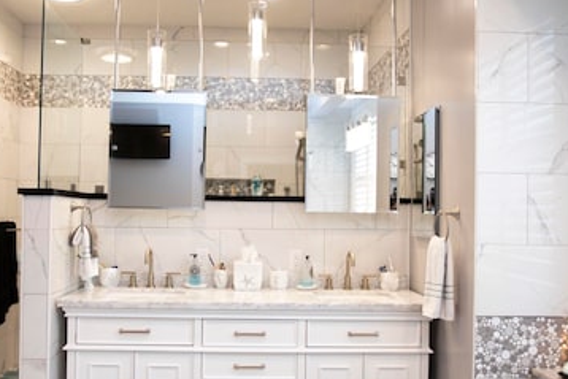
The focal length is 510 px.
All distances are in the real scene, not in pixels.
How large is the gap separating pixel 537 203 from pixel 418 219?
2.61 feet

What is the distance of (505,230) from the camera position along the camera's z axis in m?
2.21

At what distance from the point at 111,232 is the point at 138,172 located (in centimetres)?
39

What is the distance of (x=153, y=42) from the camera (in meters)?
3.09

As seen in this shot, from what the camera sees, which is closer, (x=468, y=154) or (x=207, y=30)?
(x=468, y=154)

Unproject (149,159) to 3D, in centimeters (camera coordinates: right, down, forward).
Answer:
(-78, -17, 292)

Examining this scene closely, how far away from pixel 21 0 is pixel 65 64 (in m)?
1.05

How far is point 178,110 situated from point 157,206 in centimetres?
58

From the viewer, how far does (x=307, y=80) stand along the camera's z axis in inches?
142

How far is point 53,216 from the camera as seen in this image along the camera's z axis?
2.35 metres

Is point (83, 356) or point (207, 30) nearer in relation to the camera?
point (83, 356)

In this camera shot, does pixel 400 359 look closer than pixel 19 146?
Yes

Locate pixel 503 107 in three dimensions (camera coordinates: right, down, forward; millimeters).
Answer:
(922, -347, 2222)

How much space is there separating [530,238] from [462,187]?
0.35 metres

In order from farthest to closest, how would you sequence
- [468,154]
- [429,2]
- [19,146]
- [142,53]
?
1. [19,146]
2. [142,53]
3. [429,2]
4. [468,154]

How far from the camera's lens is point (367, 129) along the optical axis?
3.07m

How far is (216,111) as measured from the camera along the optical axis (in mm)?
3368

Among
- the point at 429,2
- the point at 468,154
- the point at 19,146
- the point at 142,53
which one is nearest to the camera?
the point at 468,154

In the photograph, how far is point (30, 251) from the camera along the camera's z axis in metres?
2.32

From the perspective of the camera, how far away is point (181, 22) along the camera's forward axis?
11.9ft

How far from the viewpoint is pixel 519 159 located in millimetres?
2218

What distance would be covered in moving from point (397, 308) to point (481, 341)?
0.44 meters

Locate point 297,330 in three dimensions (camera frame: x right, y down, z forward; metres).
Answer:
(0.06, 0.69, 2.48)
